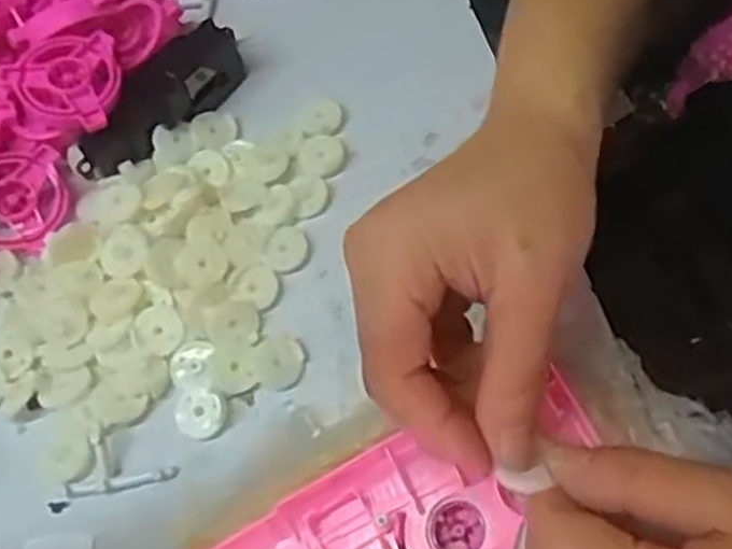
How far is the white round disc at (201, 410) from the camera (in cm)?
37.4
